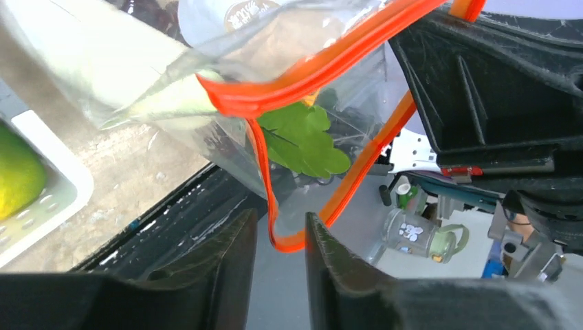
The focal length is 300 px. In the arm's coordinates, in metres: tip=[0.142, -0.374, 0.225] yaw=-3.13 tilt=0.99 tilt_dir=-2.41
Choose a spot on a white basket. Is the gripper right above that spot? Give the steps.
White basket: at (67, 192)
Going straight down, the gripper lands at: (119, 153)
Gap right in the image: about -0.059 m
Gap up in the image: about -0.007 m
Image right, in the arm's axes = (cos(yaw), sin(yaw)) = (cos(-3.13), sin(-3.13)) = (-1.000, -0.012)
Image up, in the arm's axes = (-sin(yaw), cos(yaw)) = (0.012, -1.000)
Move = gap right * image right + gap up * image up = -0.059 * (-1.000, -0.012) + (-0.007) * (0.012, -1.000) = (0.059, 0.008) m
Goal = tip + move = (0.142, -0.374) + (0.059, 0.008) = (0.201, -0.366) m
Distance to move = sqrt(0.059^2 + 0.008^2) = 0.060 m
Lined up (within 0.02 m)? 0.060 >= 0.02, so no
